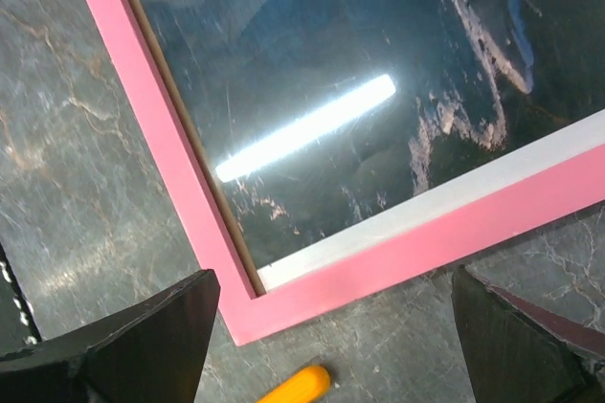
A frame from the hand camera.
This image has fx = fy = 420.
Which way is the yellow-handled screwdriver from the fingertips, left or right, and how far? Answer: 1.7 cm to the left
